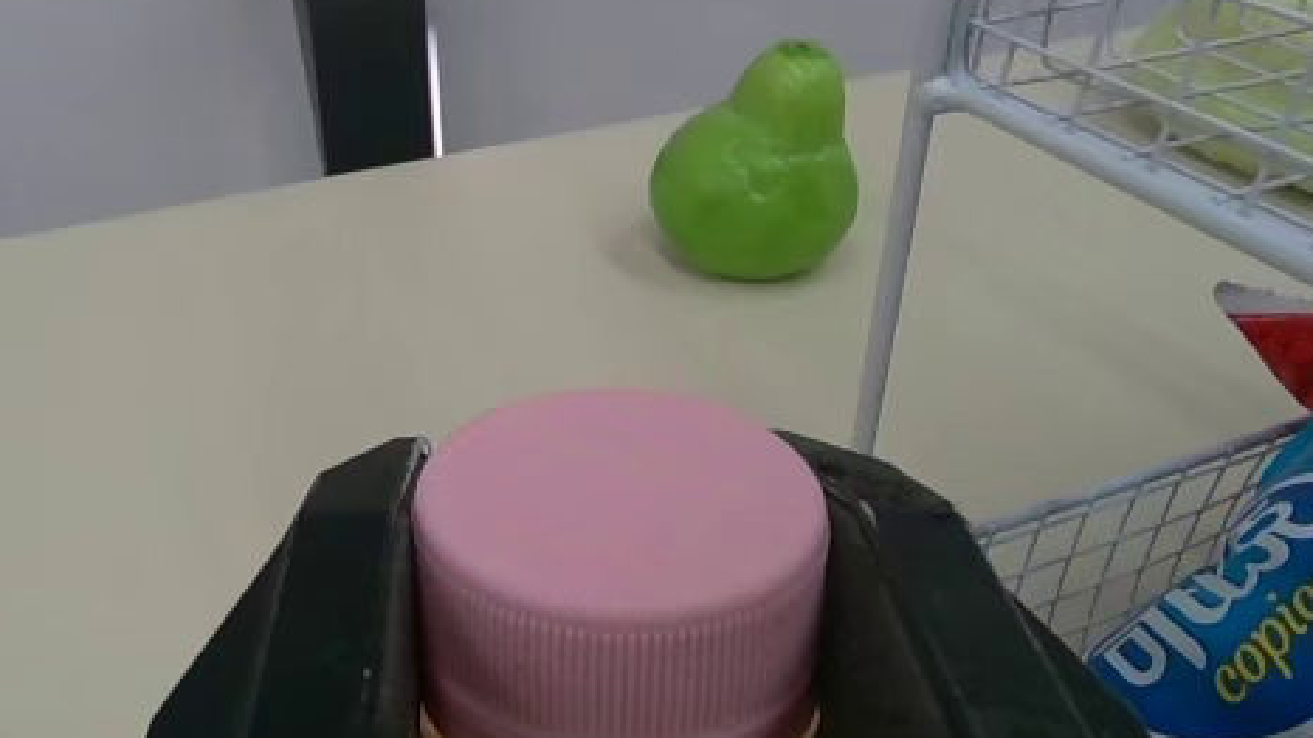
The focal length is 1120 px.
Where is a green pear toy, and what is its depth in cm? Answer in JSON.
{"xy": [756, 187], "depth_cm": 39.2}
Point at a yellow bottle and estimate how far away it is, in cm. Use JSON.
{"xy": [618, 545], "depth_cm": 7.6}
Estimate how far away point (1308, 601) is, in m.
0.16
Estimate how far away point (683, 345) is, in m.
0.39
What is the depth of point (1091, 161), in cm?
13.5
